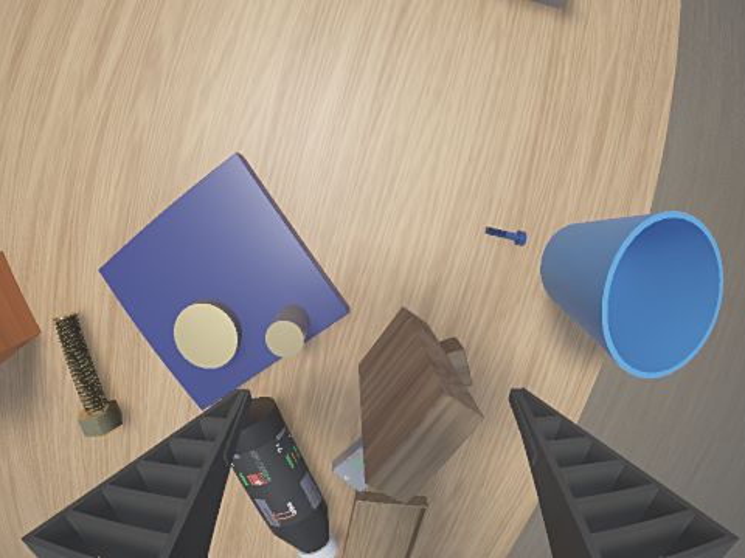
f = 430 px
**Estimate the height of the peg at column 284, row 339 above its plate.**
1.4 inches

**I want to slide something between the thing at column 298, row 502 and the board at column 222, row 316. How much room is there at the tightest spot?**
0.4 inches

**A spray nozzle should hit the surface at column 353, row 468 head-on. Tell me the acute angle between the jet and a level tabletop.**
89 degrees

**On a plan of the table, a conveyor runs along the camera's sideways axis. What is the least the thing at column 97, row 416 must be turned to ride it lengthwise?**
79 degrees

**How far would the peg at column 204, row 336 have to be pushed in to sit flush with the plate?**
0.5 inches

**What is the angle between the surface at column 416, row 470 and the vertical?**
90 degrees

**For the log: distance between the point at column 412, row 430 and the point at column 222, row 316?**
5.4 inches

